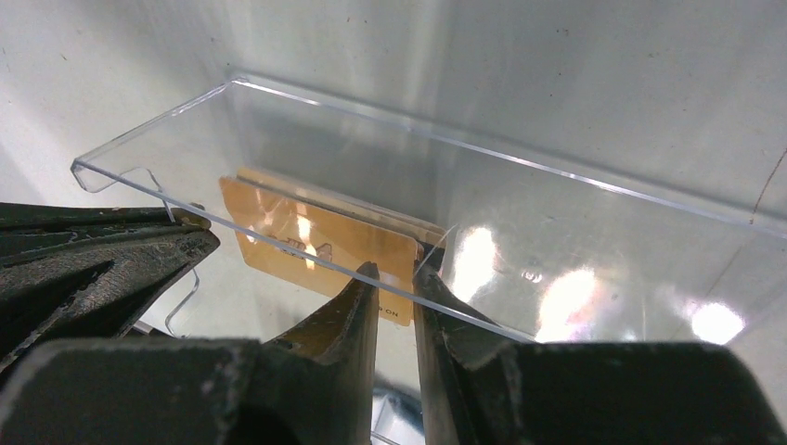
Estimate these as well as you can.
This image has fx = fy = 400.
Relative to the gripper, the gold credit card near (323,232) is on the left.
